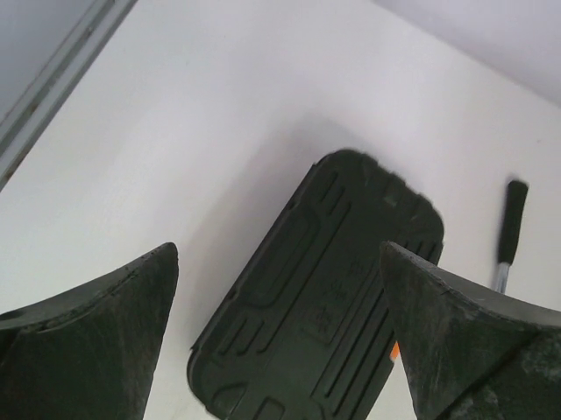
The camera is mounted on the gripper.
<question>The case at pixel (324, 297) and the spot at pixel (110, 138): which is further from the camera? Tell me briefly.</question>
<answer>the spot at pixel (110, 138)</answer>
<question>Can you tell how far the spot at pixel (72, 76) is from the camera? Tell me briefly.</question>
<answer>It's about 343 millimetres away.</answer>
<question>Please report the distance between the lens and the spot at pixel (332, 331). Tell me briefly.</question>
<answer>I'd say 267 millimetres.</answer>
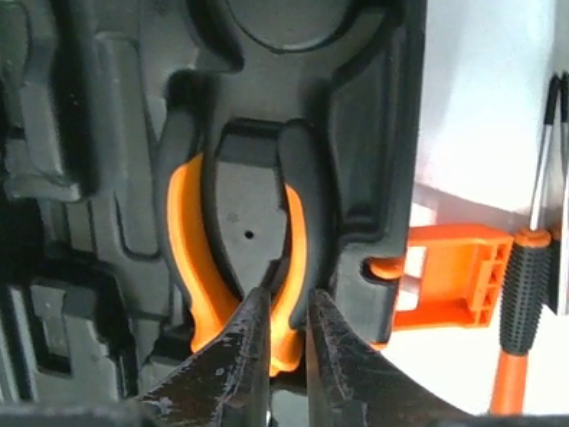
<question>The spot at pixel (517, 84) and the spot at pixel (467, 384): which is further from the camera? Tell me briefly.</question>
<answer>the spot at pixel (467, 384)</answer>
<question>Can you tell how far the orange-handled pliers at pixel (189, 257) is from the camera? Tell me briefly.</question>
<answer>It's about 188 millimetres away.</answer>
<question>Please report the distance between the lens and the spot at pixel (568, 299). Tell me briefly.</question>
<answer>I'd say 183 millimetres.</answer>
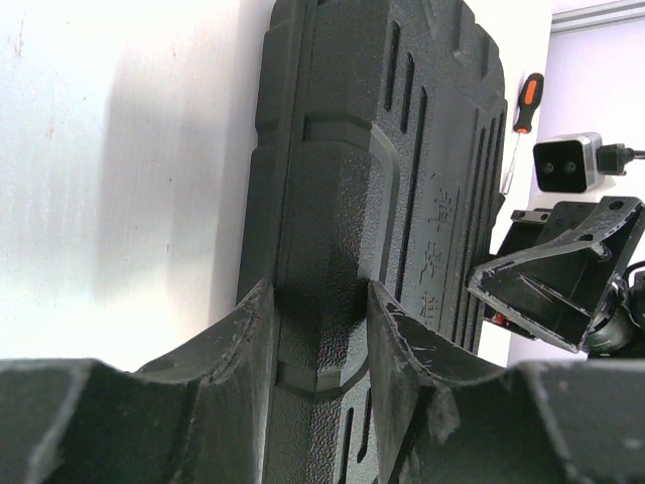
<question>The spot at pixel (376, 55) and the spot at pixel (8, 242): which is further from the camera? Tell me briefly.</question>
<answer>the spot at pixel (376, 55)</answer>
<question>Can you tell how far the case at pixel (403, 151) is from the camera? Tell me briefly.</question>
<answer>It's about 154 millimetres away.</answer>
<question>Please report the distance between the lens and the spot at pixel (621, 338). Tell me briefly.</question>
<answer>I'd say 303 millimetres.</answer>
